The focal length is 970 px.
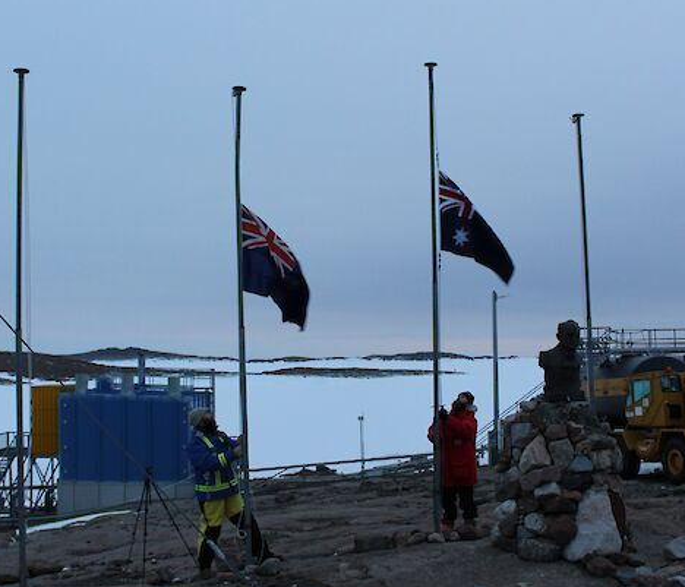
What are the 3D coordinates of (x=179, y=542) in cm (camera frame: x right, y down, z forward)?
(-258, 393, 1517)

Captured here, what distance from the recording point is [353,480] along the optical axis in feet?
83.5

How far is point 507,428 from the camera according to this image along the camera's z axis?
12.0 m

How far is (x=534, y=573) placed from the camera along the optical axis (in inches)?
419

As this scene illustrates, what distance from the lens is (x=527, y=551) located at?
10990 mm

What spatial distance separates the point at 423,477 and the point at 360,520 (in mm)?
9115

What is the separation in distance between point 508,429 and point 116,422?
15.1 metres

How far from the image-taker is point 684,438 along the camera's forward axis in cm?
2047

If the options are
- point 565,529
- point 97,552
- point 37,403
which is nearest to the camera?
point 565,529

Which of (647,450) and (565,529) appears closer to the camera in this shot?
(565,529)

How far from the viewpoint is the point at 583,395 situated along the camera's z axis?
477 inches

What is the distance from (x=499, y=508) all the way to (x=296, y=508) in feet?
29.3

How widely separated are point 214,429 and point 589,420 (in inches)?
178

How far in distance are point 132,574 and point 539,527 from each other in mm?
5171

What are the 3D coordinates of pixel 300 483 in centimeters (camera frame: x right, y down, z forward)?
(-111, 505, 2555)

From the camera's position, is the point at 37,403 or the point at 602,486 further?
the point at 37,403

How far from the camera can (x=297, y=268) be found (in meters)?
11.7

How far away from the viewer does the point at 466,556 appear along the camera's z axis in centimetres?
1139

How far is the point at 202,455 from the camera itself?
423 inches

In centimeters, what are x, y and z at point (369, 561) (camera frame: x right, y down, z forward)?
(33, 323, 1160)

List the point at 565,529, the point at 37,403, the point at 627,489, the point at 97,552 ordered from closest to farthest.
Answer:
1. the point at 565,529
2. the point at 97,552
3. the point at 627,489
4. the point at 37,403

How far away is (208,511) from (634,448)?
13.7 meters

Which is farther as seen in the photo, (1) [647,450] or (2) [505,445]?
(1) [647,450]
